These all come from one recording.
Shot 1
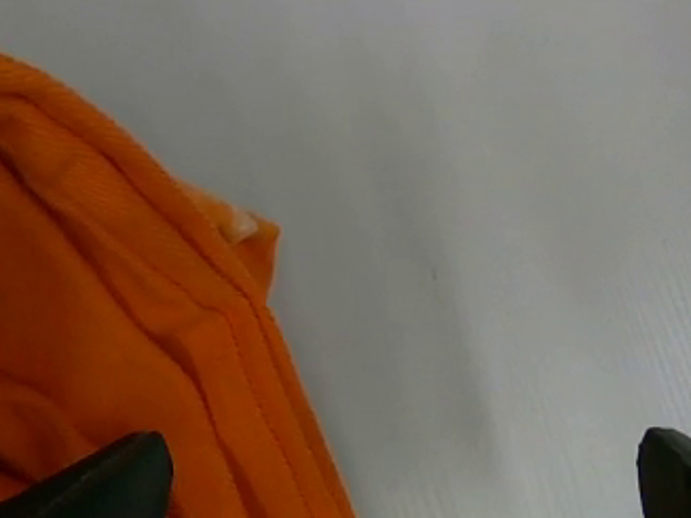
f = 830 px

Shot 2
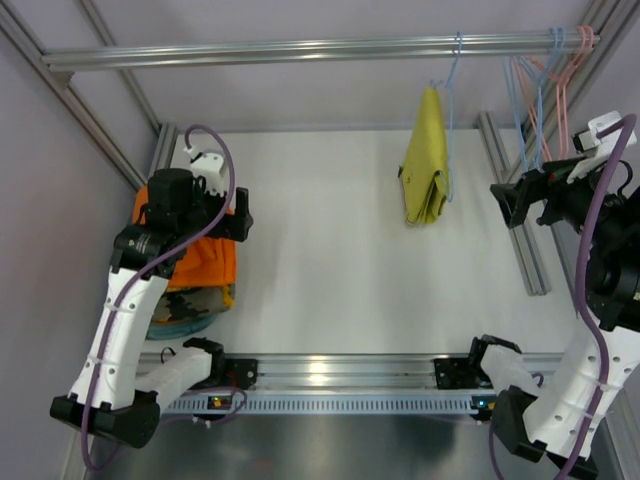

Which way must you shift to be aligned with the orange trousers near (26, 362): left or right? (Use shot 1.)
left
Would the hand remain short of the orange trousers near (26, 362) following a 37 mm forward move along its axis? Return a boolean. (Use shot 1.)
True
